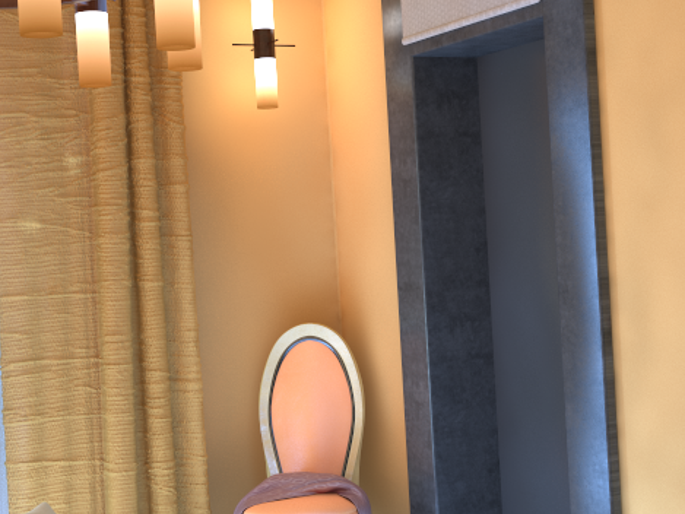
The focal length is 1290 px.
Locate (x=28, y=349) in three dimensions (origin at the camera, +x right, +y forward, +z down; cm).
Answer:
(-117, 487, 35)

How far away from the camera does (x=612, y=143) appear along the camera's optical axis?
387 cm

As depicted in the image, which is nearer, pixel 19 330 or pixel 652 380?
pixel 652 380

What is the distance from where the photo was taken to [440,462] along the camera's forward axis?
4.89 meters

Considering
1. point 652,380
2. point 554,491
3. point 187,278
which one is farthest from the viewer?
point 187,278

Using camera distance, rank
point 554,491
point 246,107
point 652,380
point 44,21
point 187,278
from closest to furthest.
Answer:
point 44,21 < point 652,380 < point 554,491 < point 187,278 < point 246,107

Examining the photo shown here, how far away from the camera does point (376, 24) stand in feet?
16.9

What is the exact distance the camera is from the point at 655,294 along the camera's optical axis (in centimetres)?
373

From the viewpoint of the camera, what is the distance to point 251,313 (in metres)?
5.43

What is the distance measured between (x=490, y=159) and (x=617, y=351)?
1.25 meters

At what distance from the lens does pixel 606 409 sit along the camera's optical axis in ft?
12.8

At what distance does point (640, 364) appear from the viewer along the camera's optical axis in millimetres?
3813

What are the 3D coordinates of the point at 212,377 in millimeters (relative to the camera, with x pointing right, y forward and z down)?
(-534, 5349, 495)

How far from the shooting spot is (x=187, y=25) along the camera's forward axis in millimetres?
2919

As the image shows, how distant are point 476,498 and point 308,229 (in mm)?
1367

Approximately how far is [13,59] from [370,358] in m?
1.85

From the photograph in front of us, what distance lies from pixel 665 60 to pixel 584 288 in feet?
2.47

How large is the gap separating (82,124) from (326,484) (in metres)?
1.66

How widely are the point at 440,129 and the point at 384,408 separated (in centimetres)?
119

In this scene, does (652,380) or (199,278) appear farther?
(199,278)

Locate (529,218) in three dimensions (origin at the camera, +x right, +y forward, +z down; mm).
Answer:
(684, 4722, -142)

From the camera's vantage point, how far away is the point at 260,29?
5203 mm
